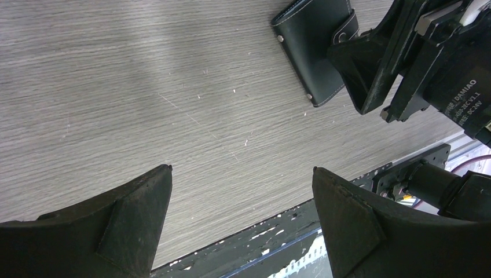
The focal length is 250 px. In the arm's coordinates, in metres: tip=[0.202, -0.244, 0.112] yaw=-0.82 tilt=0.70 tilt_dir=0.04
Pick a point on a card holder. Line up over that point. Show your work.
Card holder: pixel (316, 23)
Spot straight below the gripper: (191, 127)
Error right in the picture ≈ 0.121 m
Error up in the picture ≈ 0.090 m
Picture right, in the arm's axes = (cos(yaw), sin(yaw)) = (cos(-0.82), sin(-0.82)) = (0.682, -0.731)
Picture up, in the arm's axes = (-sin(yaw), cos(yaw)) = (0.731, 0.682)
Move = error right × picture right + error up × picture up = 0.121 × (0.682, -0.731) + 0.090 × (0.731, 0.682) = (0.148, -0.027) m
Goal = tip + move = (0.202, -0.244) + (0.148, -0.027) = (0.350, -0.271) m
Length of the move = √(0.148² + (-0.027)²) = 0.150 m
Lined up already (within 0.02 m)? 0.150 ≥ 0.02, so no
